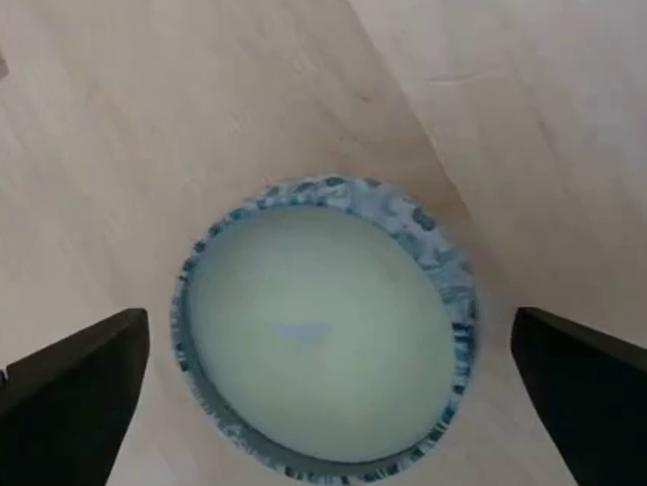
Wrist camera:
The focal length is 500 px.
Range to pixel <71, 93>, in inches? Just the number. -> 5.4
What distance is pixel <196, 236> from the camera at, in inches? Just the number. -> 5.4
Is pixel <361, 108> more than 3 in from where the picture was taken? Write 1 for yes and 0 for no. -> 1
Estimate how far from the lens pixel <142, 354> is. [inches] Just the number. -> 4.0
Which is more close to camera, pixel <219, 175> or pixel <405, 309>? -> pixel <405, 309>
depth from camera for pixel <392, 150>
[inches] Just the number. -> 4.7
